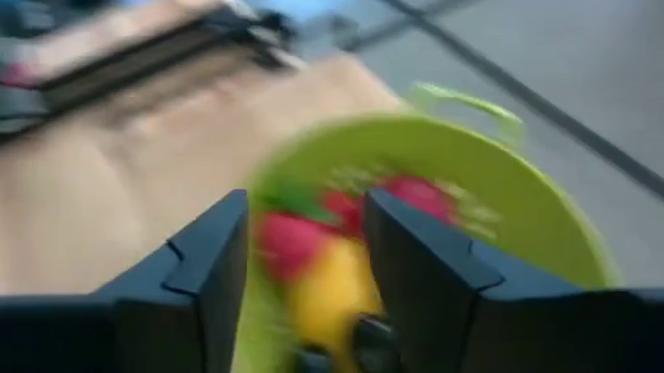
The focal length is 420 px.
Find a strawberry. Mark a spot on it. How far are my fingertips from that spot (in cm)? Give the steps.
Where the fingertips would meet: at (316, 213), depth ≈ 10.9 cm
Strawberry: at (293, 236), depth ≈ 18.5 cm
Ahead = object depth − fingertip depth = 18.5 − 10.9 = 7.6 cm
Right of the fingertips ≈ -0.3 cm
Down from the fingertips ≈ 2.3 cm
Straight-line distance = √(ahead² + right² + down²) = √(7.6² + (-0.3)² + 2.3²) = 7.9 cm
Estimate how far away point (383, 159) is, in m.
0.216
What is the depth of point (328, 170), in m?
0.212
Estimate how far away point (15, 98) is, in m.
0.509
